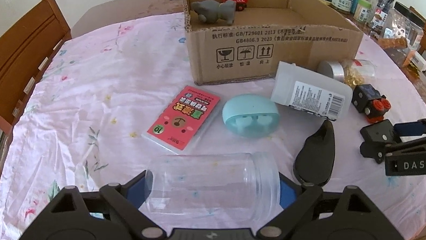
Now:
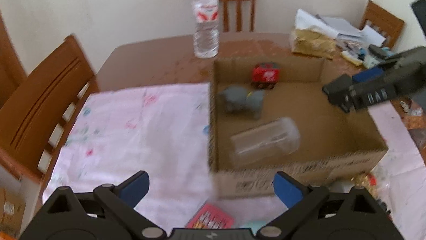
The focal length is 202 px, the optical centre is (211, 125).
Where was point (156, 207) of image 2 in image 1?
[132, 99]
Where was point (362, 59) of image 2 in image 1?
[330, 0]
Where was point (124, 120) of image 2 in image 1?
[100, 47]
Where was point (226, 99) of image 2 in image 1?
[200, 7]
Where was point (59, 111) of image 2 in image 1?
[35, 62]
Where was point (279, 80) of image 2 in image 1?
[249, 5]
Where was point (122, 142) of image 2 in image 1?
[98, 61]
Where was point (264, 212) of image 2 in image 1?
[252, 93]
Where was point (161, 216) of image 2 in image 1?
[137, 107]
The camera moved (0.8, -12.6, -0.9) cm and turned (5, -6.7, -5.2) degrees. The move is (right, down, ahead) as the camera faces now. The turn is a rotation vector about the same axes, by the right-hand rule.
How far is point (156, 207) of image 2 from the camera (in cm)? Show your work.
In image 1: (132, 99)
Lens distortion: too large to triangulate
Estimated depth ≈ 24.9 cm
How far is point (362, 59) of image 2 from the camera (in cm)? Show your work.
In image 1: (330, 0)
Lens distortion: too large to triangulate
Estimated depth ≈ 49.1 cm
